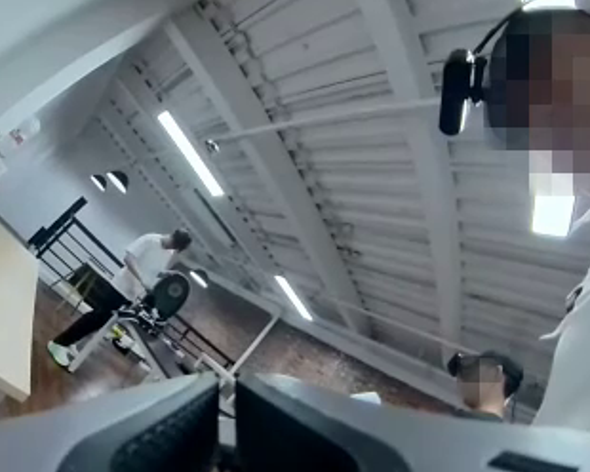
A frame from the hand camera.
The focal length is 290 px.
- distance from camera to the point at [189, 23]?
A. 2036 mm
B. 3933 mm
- A
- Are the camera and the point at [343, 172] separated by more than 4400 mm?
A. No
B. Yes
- A
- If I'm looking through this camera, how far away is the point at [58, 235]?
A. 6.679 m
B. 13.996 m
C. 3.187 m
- C
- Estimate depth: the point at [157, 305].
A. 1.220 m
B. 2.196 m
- B
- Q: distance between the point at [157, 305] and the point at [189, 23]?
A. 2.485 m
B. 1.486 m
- A
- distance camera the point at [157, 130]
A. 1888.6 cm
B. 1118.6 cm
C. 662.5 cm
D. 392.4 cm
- D
